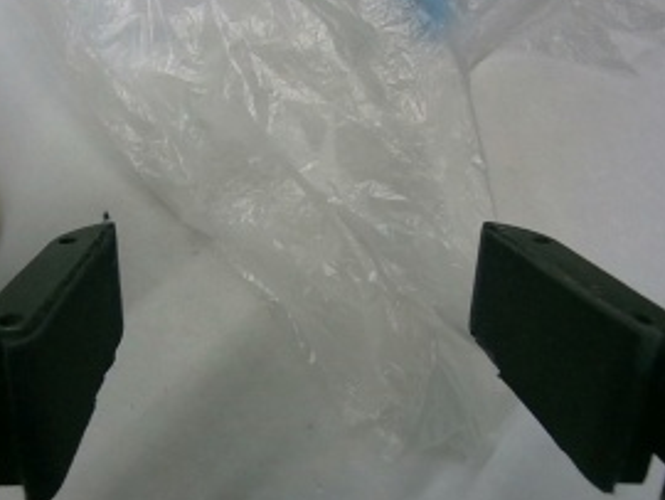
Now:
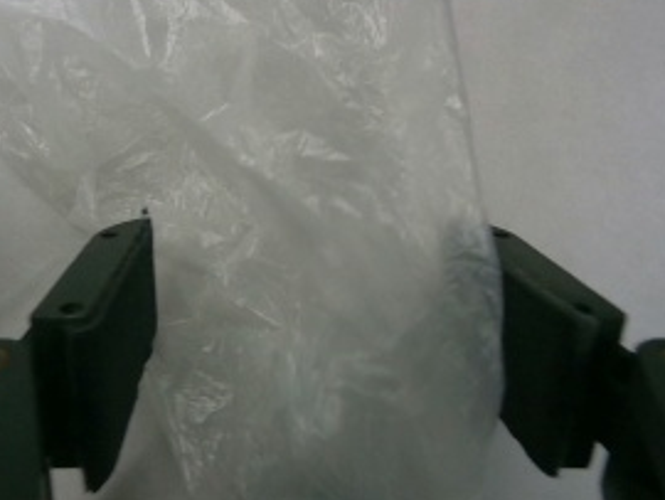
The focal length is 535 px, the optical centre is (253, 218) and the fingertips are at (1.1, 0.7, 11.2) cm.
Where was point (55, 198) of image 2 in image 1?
[183, 209]
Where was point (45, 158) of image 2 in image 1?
[173, 179]
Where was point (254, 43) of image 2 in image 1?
[333, 117]
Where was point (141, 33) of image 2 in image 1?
[250, 106]
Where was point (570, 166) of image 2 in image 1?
[558, 211]
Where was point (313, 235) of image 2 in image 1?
[384, 250]
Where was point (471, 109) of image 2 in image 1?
[488, 165]
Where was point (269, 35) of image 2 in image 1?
[344, 112]
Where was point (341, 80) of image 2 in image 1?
[396, 143]
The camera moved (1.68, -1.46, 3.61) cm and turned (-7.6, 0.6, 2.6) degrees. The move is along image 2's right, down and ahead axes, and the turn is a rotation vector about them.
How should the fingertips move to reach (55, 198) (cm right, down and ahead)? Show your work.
Match in image 1: (183, 209)
Lens distortion: small
With the camera's turn undone = (183, 209) rotated by (7.6, -0.6, -2.6) degrees = (175, 141)
Disparity in x = 175 - 55 = 120 px
Pixels from centre = 175 - 253 = -78 px
Depth = (focal length * move right - pixels from centre * move ahead) / disparity = (535 * 1.68 - (-78) * 3.61) / 120 = (898.8 - (-281.58)) / 120 = 1180.38 / 120 = 9.8 cm
Right of the camera = (x - centre x) * depth / focal length = (55 - 253) * 9.8 / 535 = -3.6 cm
Down from the camera = (y - centre y) * depth / focal length = (198 - 218) * 9.8 / 535 = -0.4 cm
Offset = (right, down, depth) - fingertips = (-3.6, -0.4, 9.8) - (1.1, 0.7, 11.2) = (-4.7, -1.1, -1.4) cm
Between the fingers? maybe
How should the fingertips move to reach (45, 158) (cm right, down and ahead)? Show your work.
Match in image 1: (173, 179)
Lens distortion: small
With the camera's turn undone = (173, 179) rotated by (7.6, -0.6, -2.6) degrees = (162, 110)
Disparity in x = 162 - 45 = 117 px
Pixels from centre = 162 - 253 = -91 px
Depth = (focal length * move right - pixels from centre * move ahead) / disparity = (535 * 1.68 - (-91) * 3.61) / 117 = (898.8 - (-328.51)) / 117 = 1227.31 / 117 = 10.5 cm
Right of the camera = (x - centre x) * depth / focal length = (45 - 253) * 10.5 / 535 = -4.1 cm
Down from the camera = (y - centre y) * depth / focal length = (158 - 218) * 10.5 / 535 = -1.2 cm
Offset = (right, down, depth) - fingertips = (-4.1, -1.2, 10.5) - (1.1, 0.7, 11.2) = (-5.2, -1.9, -0.7) cm
Between the fingers? no
